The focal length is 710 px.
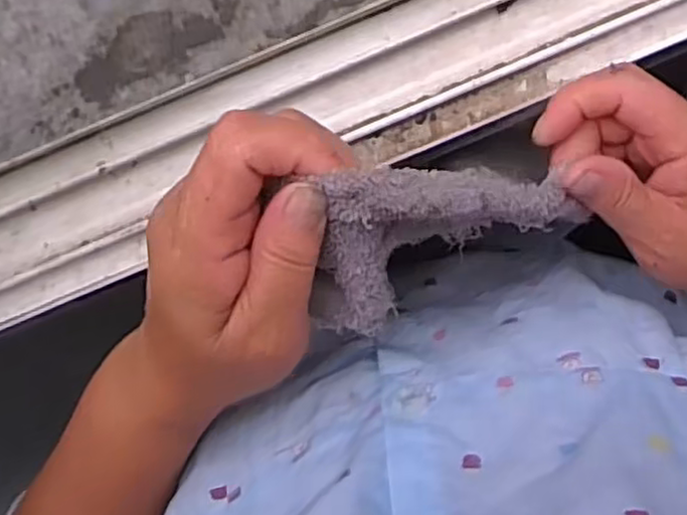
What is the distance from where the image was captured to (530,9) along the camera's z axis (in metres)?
0.315

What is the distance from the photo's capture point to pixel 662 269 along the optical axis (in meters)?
0.286

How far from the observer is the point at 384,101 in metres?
0.327

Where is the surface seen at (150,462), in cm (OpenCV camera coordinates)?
(-7.8, 8.4, 31.1)

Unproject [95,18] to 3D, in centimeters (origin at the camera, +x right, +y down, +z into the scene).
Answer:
(-11.1, -10.8, 33.4)

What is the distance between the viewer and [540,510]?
0.241 m

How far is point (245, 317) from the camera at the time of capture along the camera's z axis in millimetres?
246

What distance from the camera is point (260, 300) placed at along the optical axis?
9.60 inches

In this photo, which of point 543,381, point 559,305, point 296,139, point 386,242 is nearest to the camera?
point 296,139

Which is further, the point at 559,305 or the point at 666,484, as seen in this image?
the point at 559,305

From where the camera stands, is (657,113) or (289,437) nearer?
(657,113)

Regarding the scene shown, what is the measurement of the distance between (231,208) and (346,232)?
41 mm

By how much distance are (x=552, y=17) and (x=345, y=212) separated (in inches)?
6.15

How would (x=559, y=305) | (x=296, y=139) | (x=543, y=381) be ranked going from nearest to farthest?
(x=296, y=139), (x=543, y=381), (x=559, y=305)

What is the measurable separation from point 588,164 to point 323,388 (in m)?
0.152

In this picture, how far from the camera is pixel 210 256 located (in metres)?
0.234

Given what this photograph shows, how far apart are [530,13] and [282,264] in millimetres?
172

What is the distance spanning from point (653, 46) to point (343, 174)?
178 mm

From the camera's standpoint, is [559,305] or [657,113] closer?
[657,113]

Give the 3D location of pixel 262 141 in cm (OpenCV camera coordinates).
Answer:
(-2.5, -3.6, 22.4)

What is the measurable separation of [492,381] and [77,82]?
0.230 m

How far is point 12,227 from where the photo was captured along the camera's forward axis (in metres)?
0.349

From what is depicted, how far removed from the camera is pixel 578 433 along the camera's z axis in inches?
10.37
